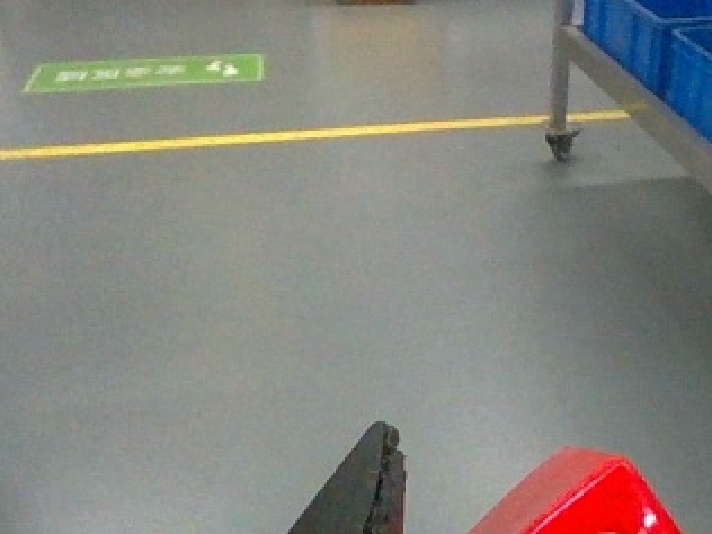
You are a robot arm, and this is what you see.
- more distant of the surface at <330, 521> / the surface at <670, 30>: surface at <670, 30>
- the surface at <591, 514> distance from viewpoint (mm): 93
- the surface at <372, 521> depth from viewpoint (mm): 76
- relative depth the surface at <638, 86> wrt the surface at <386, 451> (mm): 1845
